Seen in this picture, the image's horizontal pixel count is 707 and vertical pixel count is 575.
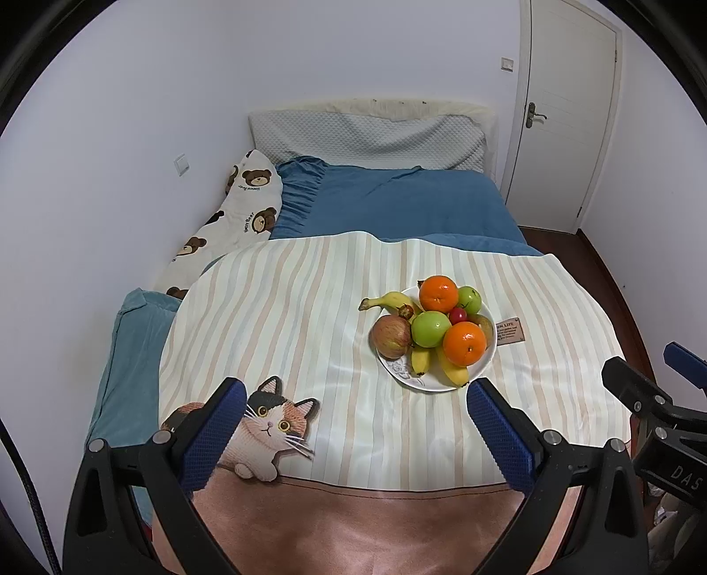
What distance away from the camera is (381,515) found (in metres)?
0.264

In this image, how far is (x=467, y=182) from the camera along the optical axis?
52.64 inches

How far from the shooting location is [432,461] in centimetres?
31.1

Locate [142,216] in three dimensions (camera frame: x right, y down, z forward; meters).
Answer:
(-0.778, -0.302, 0.742)

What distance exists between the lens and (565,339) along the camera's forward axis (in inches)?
14.13

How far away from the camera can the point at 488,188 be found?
1.291 meters

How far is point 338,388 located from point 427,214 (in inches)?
39.81

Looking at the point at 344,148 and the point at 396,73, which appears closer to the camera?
the point at 396,73

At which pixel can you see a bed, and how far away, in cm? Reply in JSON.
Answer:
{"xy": [398, 199], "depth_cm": 125.9}

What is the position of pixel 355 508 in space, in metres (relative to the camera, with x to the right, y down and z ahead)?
(0.001, 0.266, 0.270)

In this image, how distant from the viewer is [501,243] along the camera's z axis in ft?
1.860

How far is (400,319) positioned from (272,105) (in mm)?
1604

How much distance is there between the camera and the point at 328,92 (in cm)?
124.3

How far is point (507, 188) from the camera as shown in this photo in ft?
5.254

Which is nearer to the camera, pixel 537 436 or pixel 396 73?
pixel 537 436

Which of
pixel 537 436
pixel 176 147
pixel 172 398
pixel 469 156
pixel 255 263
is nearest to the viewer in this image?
pixel 537 436

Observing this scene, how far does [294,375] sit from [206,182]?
1.155 metres

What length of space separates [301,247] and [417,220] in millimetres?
746
